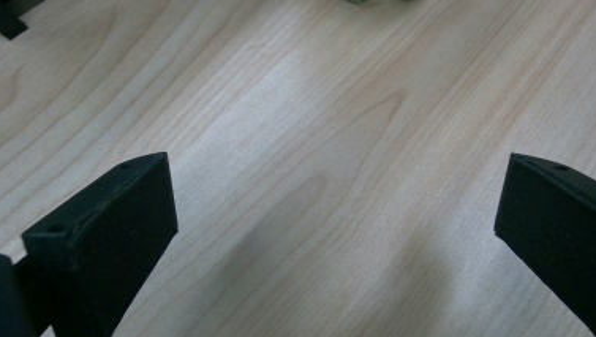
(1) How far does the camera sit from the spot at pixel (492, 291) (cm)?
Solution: approx. 11.2 centimeters
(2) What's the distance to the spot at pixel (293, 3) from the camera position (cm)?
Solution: approx. 16.1 centimeters
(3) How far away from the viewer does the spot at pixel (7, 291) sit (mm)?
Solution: approx. 53 millimeters
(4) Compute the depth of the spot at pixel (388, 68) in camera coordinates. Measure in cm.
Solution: approx. 14.5 centimeters
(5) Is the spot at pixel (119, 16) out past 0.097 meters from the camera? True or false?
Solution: true
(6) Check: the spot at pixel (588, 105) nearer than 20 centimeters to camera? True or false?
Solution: true
